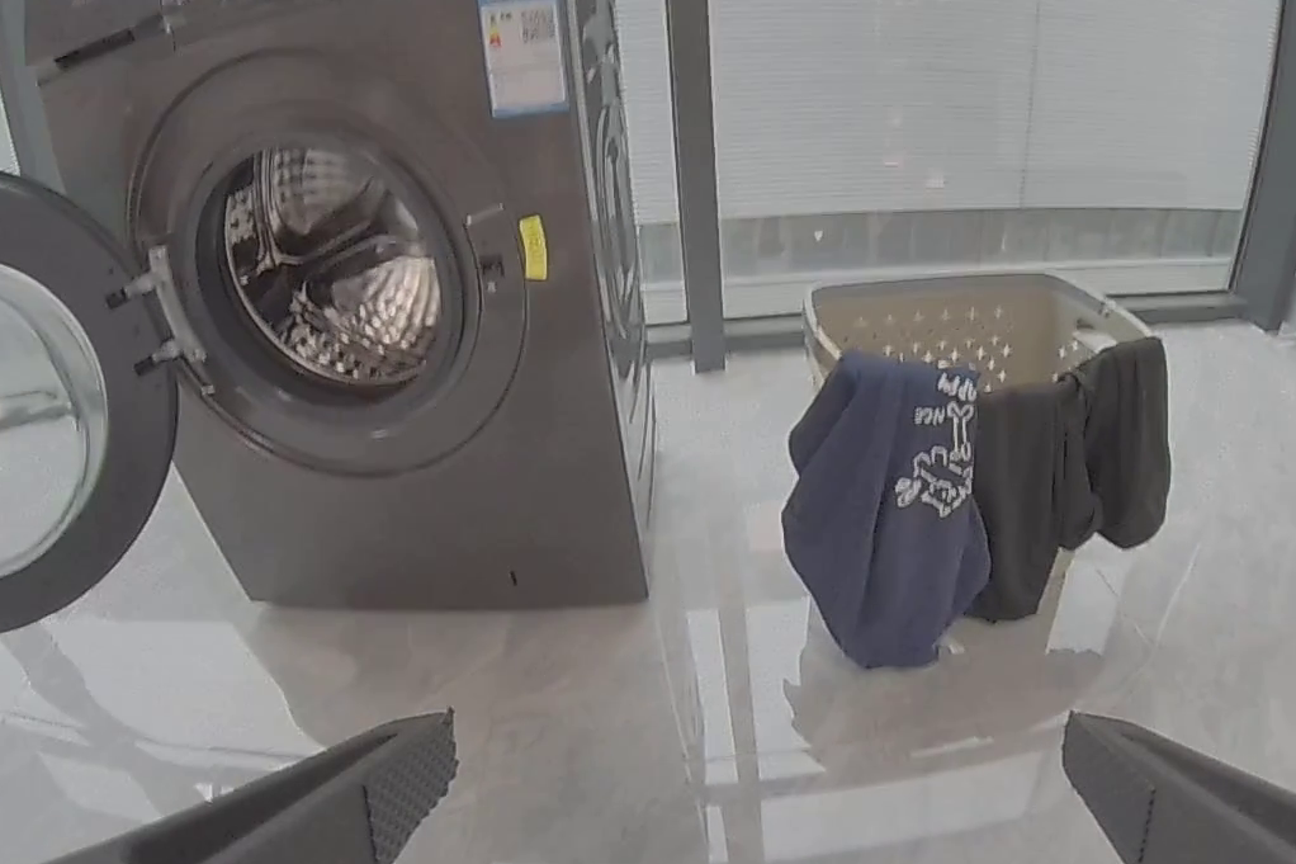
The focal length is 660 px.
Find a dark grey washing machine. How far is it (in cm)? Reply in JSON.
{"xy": [339, 103], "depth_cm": 49.9}
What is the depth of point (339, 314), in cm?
87.1
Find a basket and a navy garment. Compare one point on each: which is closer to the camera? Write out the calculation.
Basket: at (1015, 326), depth ≈ 88.6 cm
Navy garment: at (880, 515), depth ≈ 62.5 cm
Compare the depths: 62.5 < 88.6
Closer to the camera: navy garment
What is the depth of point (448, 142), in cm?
52.7
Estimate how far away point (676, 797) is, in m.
0.60
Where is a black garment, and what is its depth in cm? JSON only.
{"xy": [1074, 454], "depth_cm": 65.2}
